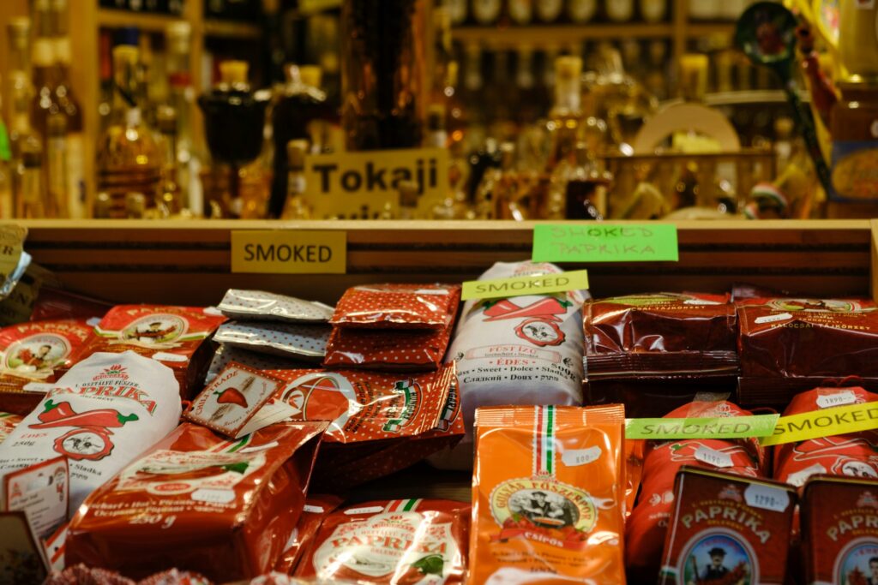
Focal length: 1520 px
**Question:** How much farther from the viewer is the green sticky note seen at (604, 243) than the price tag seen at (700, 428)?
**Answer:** 20.5 cm

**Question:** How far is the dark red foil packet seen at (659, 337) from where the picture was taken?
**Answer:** 118.8 cm

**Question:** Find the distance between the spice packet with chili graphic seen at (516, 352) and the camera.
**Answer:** 119.0 cm

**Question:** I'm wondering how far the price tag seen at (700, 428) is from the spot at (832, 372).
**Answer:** 12.4 cm

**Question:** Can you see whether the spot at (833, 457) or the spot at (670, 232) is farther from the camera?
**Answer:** the spot at (670, 232)

